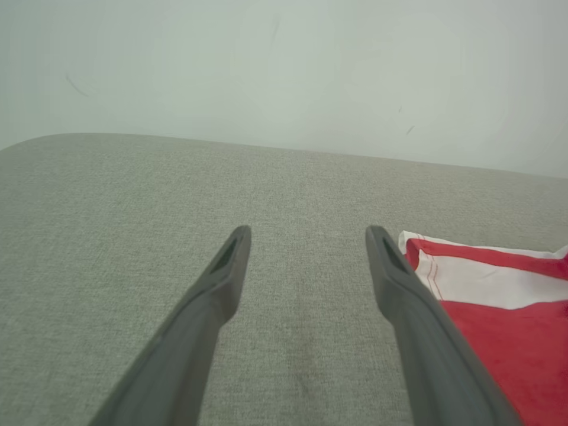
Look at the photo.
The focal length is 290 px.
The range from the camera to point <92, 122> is 0.507 m.
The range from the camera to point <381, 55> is 0.451 m.
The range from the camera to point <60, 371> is 0.147 m.
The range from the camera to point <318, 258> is 0.215 m.
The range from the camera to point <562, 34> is 0.424 m.
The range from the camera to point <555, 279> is 0.209 m.
